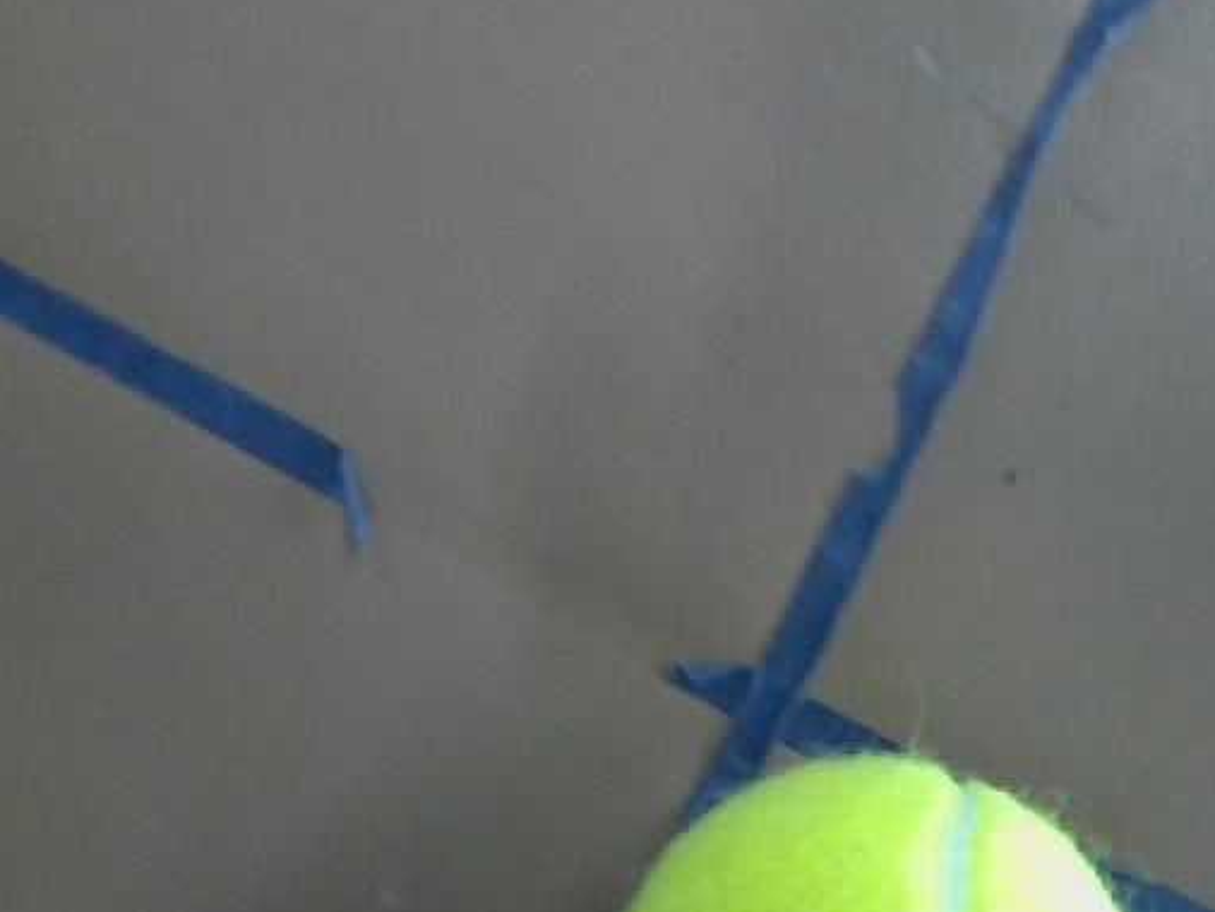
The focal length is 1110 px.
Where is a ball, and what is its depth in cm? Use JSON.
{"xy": [865, 867], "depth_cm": 14.8}
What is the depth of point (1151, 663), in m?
0.20
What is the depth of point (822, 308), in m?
0.21
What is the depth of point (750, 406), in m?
0.21
